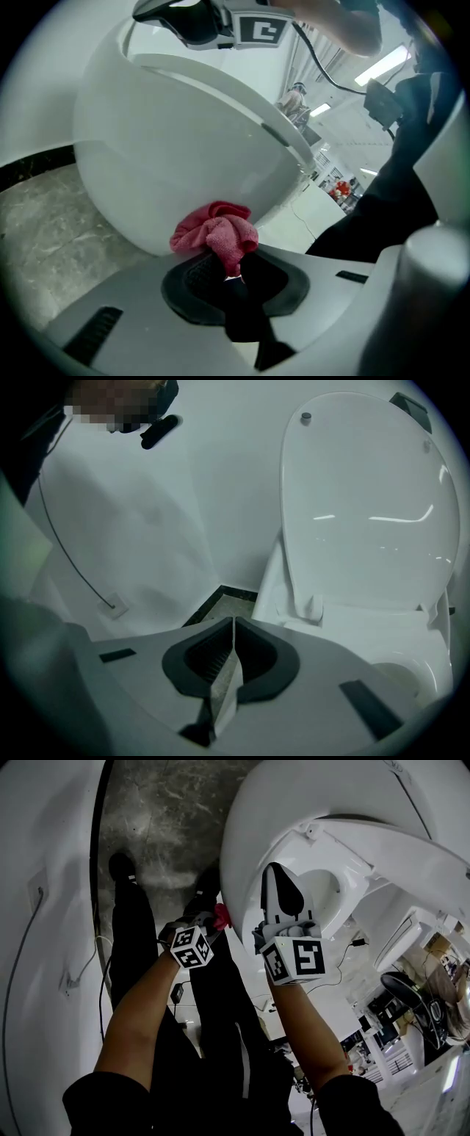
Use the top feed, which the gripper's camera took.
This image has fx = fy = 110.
Q1. Estimate the real-world distance between the spot at pixel column 208, row 254 and the spot at pixel column 210, row 238.
A1. 1.2 centimeters

Q2. What is the depth value of the spot at pixel column 210, row 238?
A2. 8.6 centimeters

Q3. Distance of the spot at pixel column 204, row 253 from the lens?
A3. 7.8 centimeters

Q4. Please report the distance between the lens and the spot at pixel column 208, row 254.
A4. 7.8 centimeters

